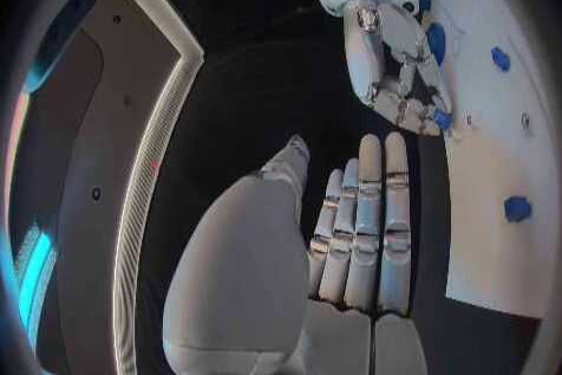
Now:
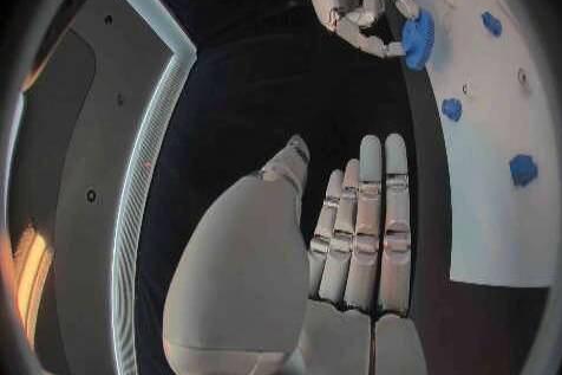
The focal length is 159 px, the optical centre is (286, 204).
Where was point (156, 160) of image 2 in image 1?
[162, 160]
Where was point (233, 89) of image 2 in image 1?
[239, 93]
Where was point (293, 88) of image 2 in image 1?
[299, 95]
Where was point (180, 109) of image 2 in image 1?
[186, 111]
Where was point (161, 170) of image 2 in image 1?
[166, 171]
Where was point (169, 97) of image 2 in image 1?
[175, 98]
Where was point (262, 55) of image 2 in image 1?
[269, 60]
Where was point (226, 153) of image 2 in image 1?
[231, 157]
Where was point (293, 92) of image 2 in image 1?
[299, 100]
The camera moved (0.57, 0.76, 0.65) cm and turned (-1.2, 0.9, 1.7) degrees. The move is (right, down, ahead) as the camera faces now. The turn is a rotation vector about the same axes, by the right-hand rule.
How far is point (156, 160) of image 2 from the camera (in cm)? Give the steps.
In image 1: (162, 160)
Lens distortion: too large to triangulate
Depth ≈ 92.1 cm
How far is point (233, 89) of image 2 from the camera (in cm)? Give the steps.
In image 1: (239, 93)
Lens distortion: too large to triangulate
Depth ≈ 78.4 cm
